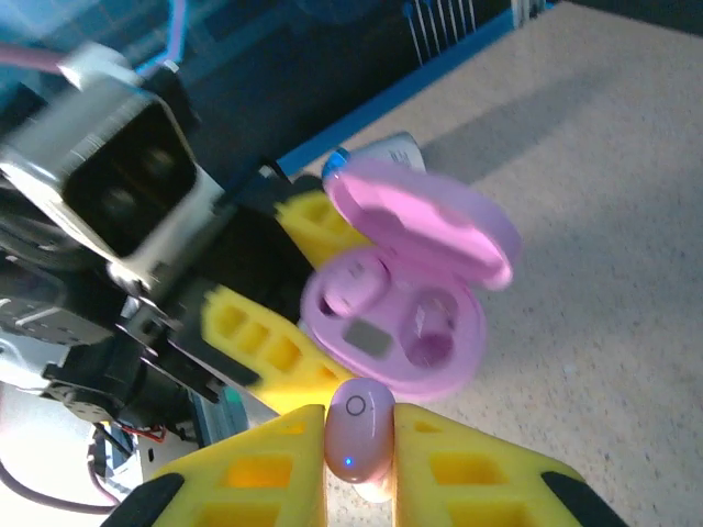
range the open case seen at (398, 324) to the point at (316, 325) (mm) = 26
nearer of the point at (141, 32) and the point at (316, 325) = point at (316, 325)
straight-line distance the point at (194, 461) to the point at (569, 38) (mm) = 743
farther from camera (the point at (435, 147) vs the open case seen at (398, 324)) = point at (435, 147)
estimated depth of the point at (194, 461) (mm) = 67
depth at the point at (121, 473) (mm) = 461
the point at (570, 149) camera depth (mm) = 501
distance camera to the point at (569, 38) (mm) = 619
